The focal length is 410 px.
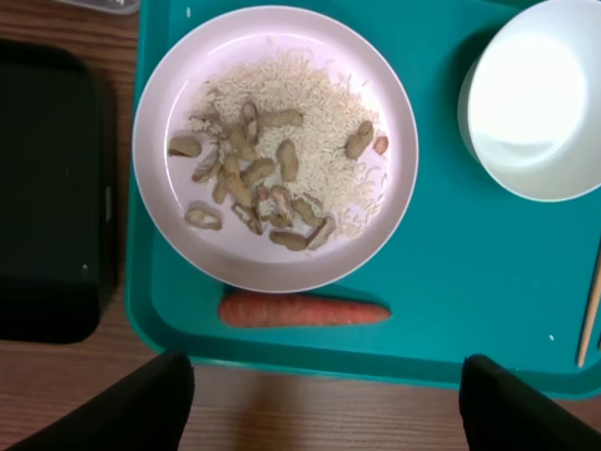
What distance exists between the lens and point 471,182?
29.6 cm

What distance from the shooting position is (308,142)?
0.892ft

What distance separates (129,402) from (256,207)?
218 millimetres

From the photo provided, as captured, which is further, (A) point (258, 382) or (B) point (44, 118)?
(A) point (258, 382)

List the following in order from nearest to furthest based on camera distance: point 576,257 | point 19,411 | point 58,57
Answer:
point 58,57, point 576,257, point 19,411

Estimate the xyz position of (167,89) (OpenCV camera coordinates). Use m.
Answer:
(-0.084, -0.086, 0.263)

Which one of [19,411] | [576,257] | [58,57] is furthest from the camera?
[19,411]

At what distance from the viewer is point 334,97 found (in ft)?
0.886

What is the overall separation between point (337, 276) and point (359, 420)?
0.147 metres

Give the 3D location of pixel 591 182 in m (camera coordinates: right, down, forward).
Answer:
(0.199, -0.030, 0.263)

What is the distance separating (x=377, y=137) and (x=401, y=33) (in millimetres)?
71

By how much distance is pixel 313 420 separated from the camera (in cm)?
34.7

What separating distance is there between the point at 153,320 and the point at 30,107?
16.8cm

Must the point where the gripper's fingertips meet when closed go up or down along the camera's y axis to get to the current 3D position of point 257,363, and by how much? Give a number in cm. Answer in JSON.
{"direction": "down", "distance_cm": 7.4}

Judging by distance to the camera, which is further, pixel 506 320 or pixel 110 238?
pixel 506 320

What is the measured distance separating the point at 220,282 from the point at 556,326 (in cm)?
28.0

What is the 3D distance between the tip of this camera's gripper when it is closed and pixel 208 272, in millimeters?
204

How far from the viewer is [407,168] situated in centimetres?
27.7

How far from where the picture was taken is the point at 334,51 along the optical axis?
0.263 metres

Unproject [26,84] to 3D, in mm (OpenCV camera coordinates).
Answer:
(-177, -91, 274)

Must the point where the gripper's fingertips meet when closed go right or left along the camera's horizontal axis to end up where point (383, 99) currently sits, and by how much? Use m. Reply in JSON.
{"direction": "right", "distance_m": 0.050}

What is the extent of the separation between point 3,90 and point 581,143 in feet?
1.295

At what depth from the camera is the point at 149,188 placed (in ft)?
0.902

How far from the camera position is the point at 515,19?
23.8cm

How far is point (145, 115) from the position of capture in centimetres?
26.1

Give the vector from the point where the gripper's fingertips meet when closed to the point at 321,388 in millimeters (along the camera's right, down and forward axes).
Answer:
(12, 103, 245)
